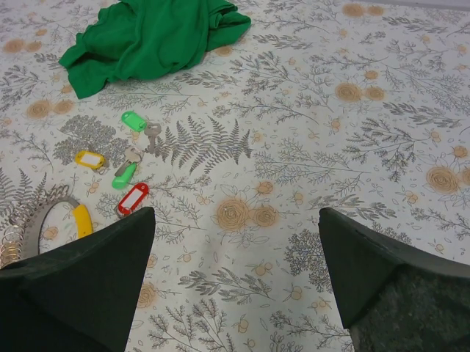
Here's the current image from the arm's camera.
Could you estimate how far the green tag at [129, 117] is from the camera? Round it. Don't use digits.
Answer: Forty-four centimetres
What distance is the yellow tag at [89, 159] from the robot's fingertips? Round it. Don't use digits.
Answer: Thirty-four centimetres
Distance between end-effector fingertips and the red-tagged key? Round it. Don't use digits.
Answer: Twenty-seven centimetres
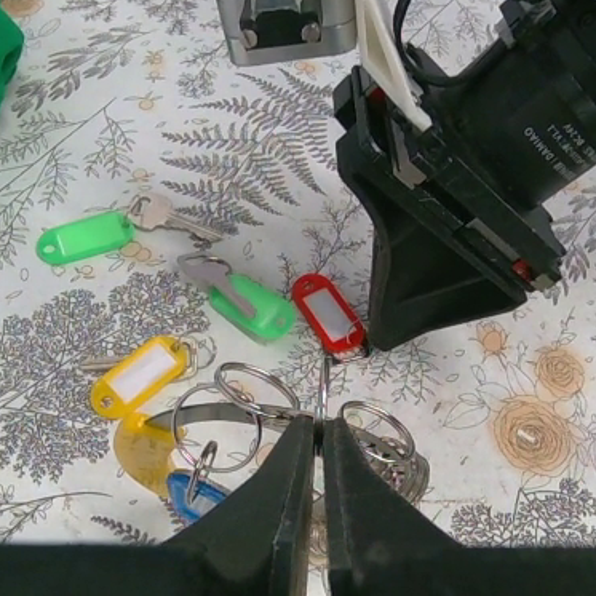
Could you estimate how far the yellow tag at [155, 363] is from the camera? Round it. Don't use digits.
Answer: Twenty-eight centimetres
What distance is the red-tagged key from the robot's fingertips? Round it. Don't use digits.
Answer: Sixteen centimetres
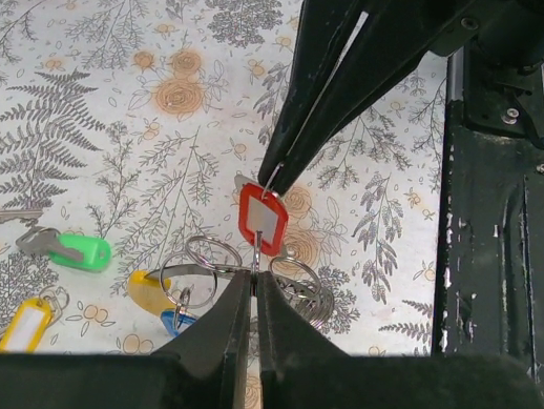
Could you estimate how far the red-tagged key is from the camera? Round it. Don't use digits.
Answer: Sixteen centimetres
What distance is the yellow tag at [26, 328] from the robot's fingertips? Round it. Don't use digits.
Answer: Nineteen centimetres
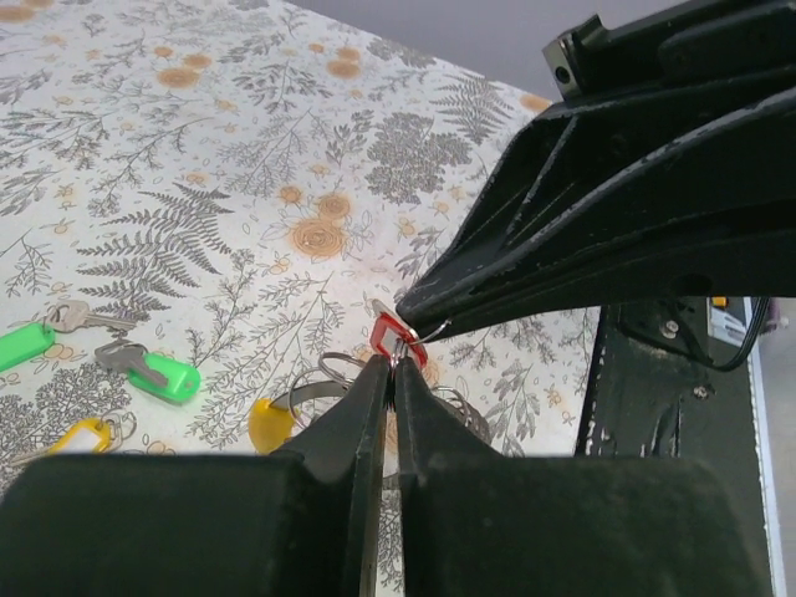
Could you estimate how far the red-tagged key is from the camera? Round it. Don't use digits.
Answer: Fifteen centimetres
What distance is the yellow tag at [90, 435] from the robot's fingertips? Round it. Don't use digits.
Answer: Twenty-one centimetres
